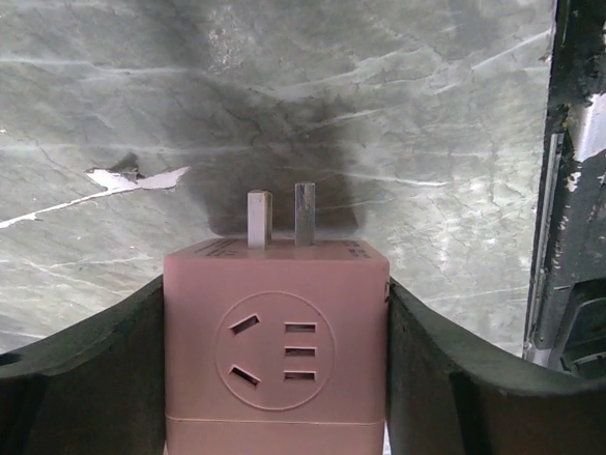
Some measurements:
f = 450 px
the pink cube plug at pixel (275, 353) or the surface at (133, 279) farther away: the surface at (133, 279)
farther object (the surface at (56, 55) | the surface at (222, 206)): the surface at (222, 206)
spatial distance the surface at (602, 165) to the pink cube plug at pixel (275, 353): 12cm
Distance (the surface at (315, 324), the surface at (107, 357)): 5cm
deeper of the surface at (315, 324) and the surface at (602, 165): the surface at (602, 165)
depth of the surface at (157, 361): 11cm
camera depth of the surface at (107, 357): 8cm
